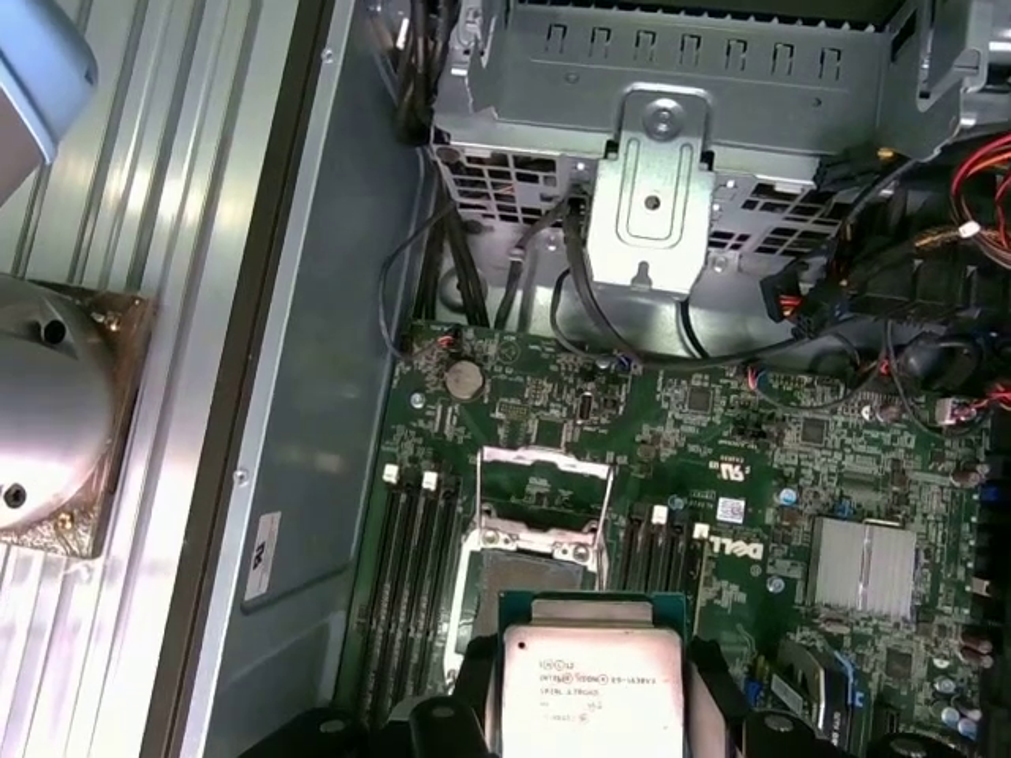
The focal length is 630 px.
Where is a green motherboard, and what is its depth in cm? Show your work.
Position in the image: (743, 496)
Edge pixels: (365, 517), (971, 600)
Size in the image = √((971 − 365)² + (600 − 517)²) = 612 px
Actual size ≈ 30.5 cm
Depth = focal length × actual size / size in the image = 630 × 30.5 / 612 = 31.4 cm
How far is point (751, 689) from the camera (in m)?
0.301
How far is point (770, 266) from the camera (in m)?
0.340
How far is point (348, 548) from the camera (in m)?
0.315
